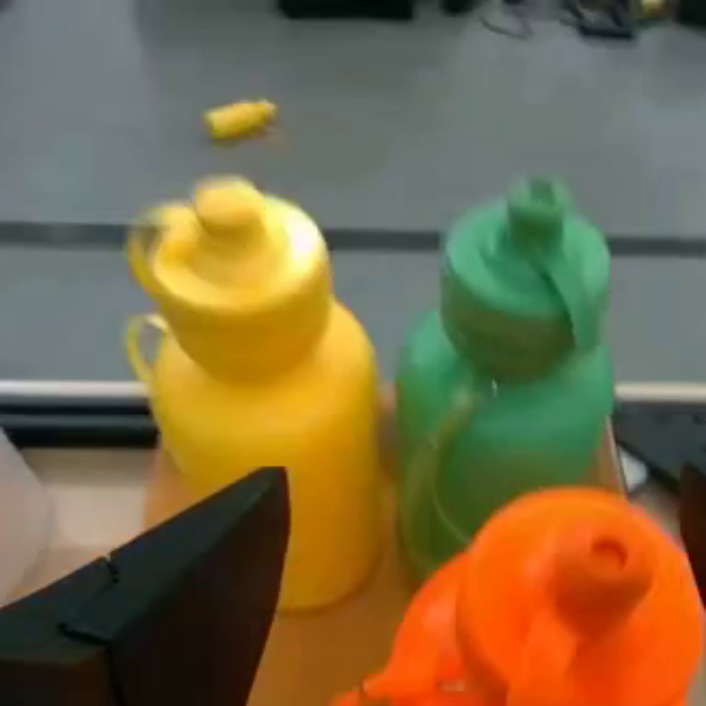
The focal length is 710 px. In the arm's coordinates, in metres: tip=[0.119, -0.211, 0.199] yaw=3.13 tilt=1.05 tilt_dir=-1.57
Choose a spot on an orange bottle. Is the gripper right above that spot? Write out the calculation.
Orange bottle: pixel (558, 627)
Spot straight below the gripper: (493, 576)
Gap right in the picture: about 0.010 m
Gap up in the picture: about -0.010 m
Picture right, in the arm's axes = (cos(yaw), sin(yaw)) = (cos(3.13), sin(3.13)) = (-1.000, 0.012)
Picture up, in the arm's axes = (-sin(yaw), cos(yaw)) = (-0.012, -1.000)
Move = gap right * picture right + gap up * picture up = 0.010 * (-1.000, 0.012) + (-0.010) * (-0.012, -1.000) = (-0.010, 0.010) m
Goal = tip + move = (0.119, -0.211) + (-0.010, 0.010) = (0.109, -0.201) m
Distance to move = sqrt((-0.010)^2 + 0.010^2) = 0.014 m
Lined up (within 0.02 m)? 0.014 < 0.02, so yes
